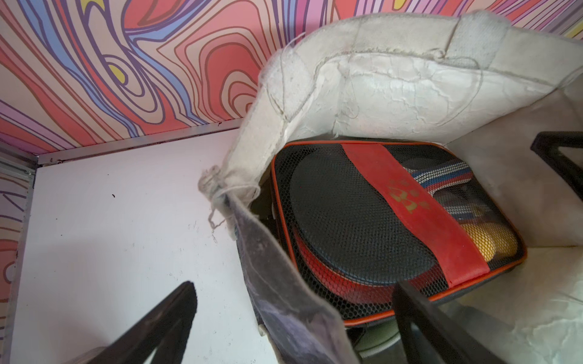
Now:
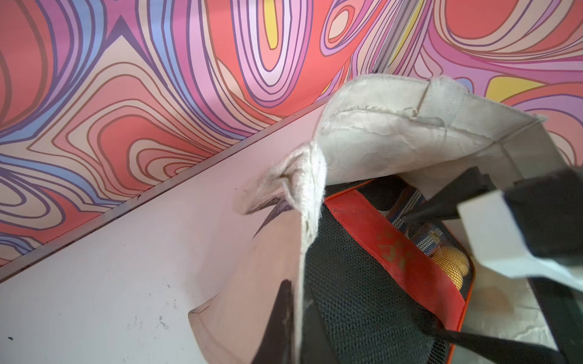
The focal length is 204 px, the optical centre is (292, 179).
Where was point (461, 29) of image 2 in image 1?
out of view
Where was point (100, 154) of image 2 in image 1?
[204, 74]
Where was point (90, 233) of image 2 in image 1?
[177, 140]
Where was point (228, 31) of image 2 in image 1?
out of view
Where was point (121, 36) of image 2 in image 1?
out of view
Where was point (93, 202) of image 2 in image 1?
[186, 114]
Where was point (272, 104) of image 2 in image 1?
hidden
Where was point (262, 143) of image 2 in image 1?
hidden
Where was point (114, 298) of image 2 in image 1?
[183, 199]
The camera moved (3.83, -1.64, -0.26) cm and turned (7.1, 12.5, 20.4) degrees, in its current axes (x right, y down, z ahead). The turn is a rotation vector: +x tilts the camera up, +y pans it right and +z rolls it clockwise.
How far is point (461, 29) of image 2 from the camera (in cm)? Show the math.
Match in image 1: out of view, so can't triangulate
Depth ≈ 53.7 cm
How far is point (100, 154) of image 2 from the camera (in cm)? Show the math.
Match in image 1: (204, 74)
Lens distortion: small, but non-square pixels can throw off triangulation
Depth ≈ 33.9 cm
